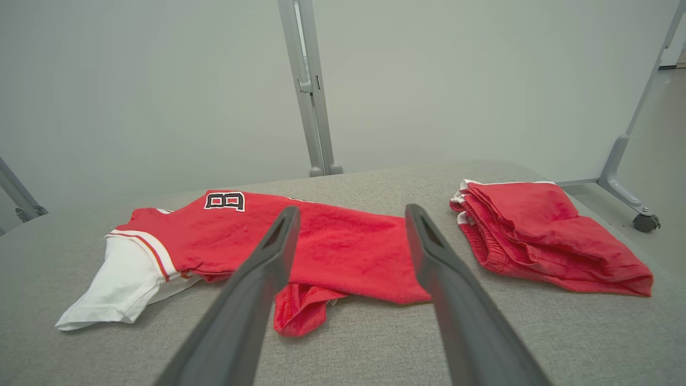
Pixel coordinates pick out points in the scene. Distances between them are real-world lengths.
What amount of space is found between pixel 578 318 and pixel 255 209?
34.7 cm

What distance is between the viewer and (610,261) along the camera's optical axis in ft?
0.79

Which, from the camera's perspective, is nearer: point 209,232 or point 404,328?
point 404,328

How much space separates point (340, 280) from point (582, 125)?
91.0 cm

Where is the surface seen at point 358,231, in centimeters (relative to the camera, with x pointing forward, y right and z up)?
(31.5, 1.9, -4.7)

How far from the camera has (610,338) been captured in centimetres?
22.0

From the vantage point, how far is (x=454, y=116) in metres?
0.70

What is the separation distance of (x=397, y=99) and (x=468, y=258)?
0.49 meters

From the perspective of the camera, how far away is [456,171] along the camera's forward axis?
476 mm

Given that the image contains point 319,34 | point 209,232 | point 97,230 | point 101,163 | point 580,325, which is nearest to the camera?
point 580,325

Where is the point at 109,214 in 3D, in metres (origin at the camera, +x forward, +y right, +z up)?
(0.460, -0.423, -0.039)

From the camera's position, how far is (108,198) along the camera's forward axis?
0.78 meters

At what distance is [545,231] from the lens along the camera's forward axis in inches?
10.30

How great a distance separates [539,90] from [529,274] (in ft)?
2.11

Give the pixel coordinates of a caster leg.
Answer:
(639,220)

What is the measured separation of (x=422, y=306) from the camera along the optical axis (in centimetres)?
25.9

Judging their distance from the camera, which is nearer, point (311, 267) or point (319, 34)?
point (311, 267)

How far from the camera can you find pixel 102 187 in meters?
0.76
